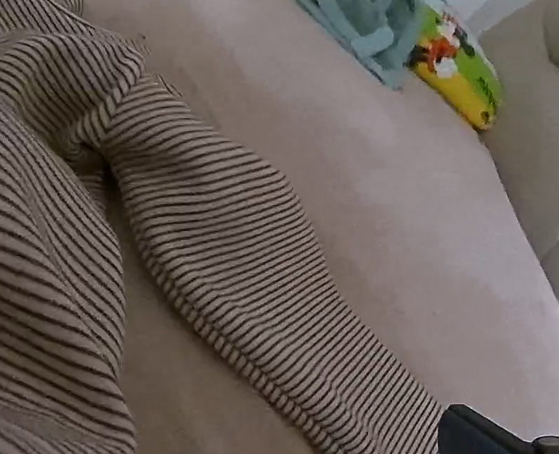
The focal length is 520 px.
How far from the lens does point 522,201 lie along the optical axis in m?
0.90

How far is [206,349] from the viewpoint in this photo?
0.22m

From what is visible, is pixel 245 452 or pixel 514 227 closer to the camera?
pixel 245 452

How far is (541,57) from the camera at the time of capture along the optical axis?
118.7 cm

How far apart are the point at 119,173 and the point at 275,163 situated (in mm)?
157

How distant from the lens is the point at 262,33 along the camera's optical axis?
572 millimetres

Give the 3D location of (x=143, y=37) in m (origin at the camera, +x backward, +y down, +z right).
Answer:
(-0.378, -0.149, -0.104)

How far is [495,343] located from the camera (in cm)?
40.7

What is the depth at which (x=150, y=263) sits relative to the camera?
22.3cm

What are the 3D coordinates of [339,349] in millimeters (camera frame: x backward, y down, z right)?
(-272, 65, 32)

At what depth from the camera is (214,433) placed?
0.19 metres

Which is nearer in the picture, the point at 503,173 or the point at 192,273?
the point at 192,273

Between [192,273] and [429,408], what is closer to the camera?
[192,273]

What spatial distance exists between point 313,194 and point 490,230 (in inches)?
14.33

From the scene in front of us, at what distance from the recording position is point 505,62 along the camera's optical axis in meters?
1.27

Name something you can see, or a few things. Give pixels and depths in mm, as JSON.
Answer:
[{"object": "yellow patterned cushion", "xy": [455, 76], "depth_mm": 1068}, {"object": "pink bed cover", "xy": [328, 146], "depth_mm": 461}]

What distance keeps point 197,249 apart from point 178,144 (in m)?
0.05

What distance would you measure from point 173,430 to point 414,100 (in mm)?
789
